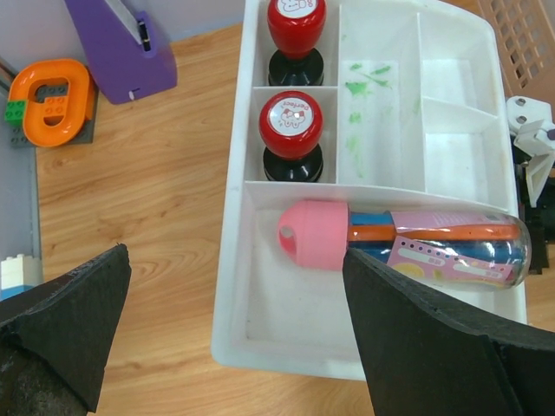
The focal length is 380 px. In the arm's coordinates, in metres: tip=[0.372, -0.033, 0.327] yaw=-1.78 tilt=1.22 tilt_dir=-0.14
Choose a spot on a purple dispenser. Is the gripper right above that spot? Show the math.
Purple dispenser: at (120, 48)
Where the gripper would land: (261, 286)
Error right in the image: about -0.189 m
Error up in the image: about 0.313 m
Image right, in the arm's axes = (cos(yaw), sin(yaw)) = (cos(-1.78), sin(-1.78)) = (-0.208, -0.978)
Image up, in the arm's axes = (-sin(yaw), cos(yaw)) = (0.978, -0.208)
Move = error right * image right + error up * image up = -0.189 * (-0.208, -0.978) + 0.313 * (0.978, -0.208) = (0.345, 0.120) m
Target = tip + move = (0.372, -0.033) + (0.345, 0.120) = (0.717, 0.087) m
Length of the move = sqrt(0.345^2 + 0.120^2) = 0.365 m
Lined up (within 0.02 m)? 0.365 >= 0.02, so no
